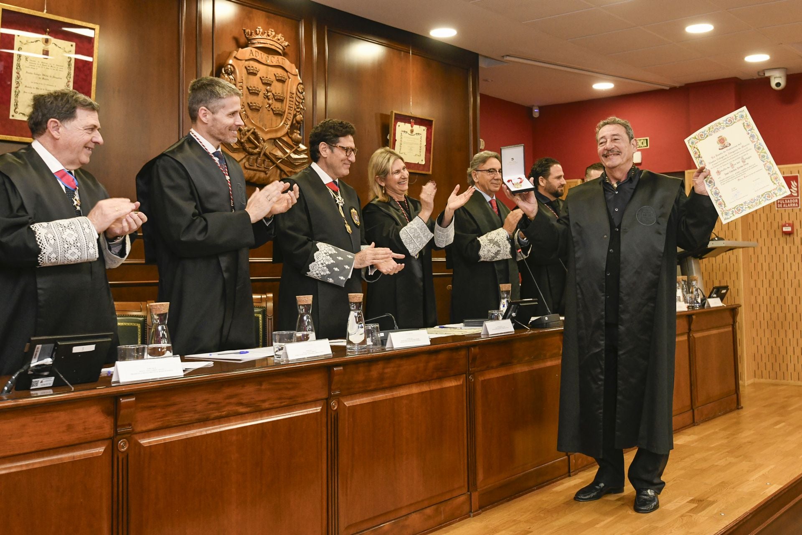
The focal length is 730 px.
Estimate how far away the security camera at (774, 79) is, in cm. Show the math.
Edges: (758, 74), (786, 74)
Real size parallel to the image plane: about 26.5 cm
Size in the image = 786 - 758 = 28 px
Distance = focal length * real size / size in the image = 730 * 26.5 / 28 = 690.9 cm
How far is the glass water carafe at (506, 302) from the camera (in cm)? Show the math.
Edges: (502, 283), (502, 317)
Real size parallel to the image plane: about 15.1 cm
Size in the image = 317 - 283 = 34 px
Distance = focal length * real size / size in the image = 730 * 15.1 / 34 = 324.2 cm
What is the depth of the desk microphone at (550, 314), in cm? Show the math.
Edges: (558, 259), (558, 327)
Real size parallel to the image plane: about 32.3 cm
Size in the image = 327 - 259 = 68 px
Distance = focal length * real size / size in the image = 730 * 32.3 / 68 = 346.7 cm
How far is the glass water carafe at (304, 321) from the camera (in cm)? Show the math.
Edges: (302, 295), (305, 341)
Real size parallel to the image plane: about 15.0 cm
Size in the image = sqrt((305 - 302)^2 + (341 - 295)^2) = 46 px
Distance = focal length * real size / size in the image = 730 * 15.0 / 46 = 238.0 cm
